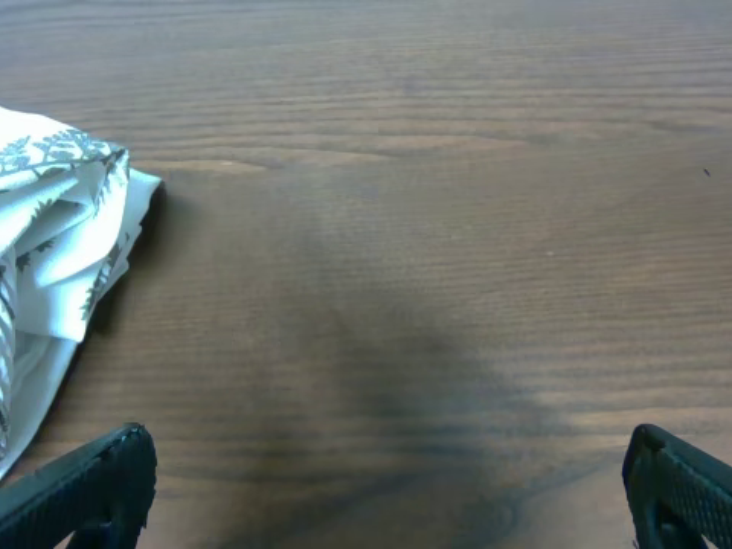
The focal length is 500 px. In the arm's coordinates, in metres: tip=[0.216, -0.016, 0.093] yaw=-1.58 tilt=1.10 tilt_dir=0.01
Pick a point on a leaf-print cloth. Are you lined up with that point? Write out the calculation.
Leaf-print cloth: at (20, 197)
Where the gripper would land, going straight down: (385, 540)
Offset right in the image ≈ -0.119 m
Offset up in the image ≈ 0.085 m
Image right, in the arm's axes = (cos(yaw), sin(yaw)) = (cos(-1.58), sin(-1.58)) = (-0.009, -1.000)
Image up, in the arm's axes = (-sin(yaw), cos(yaw)) = (1.000, -0.009)
Move = offset right * image right + offset up * image up = -0.119 * (-0.009, -1.000) + 0.085 * (1.000, -0.009) = (0.086, 0.118) m
New position = tip + move = (0.216, -0.016) + (0.086, 0.118) = (0.302, 0.102) m
Length of the move = sqrt(0.086^2 + 0.118^2) = 0.146 m
Lined up (within 0.02 m)? 0.146 >= 0.02, so no
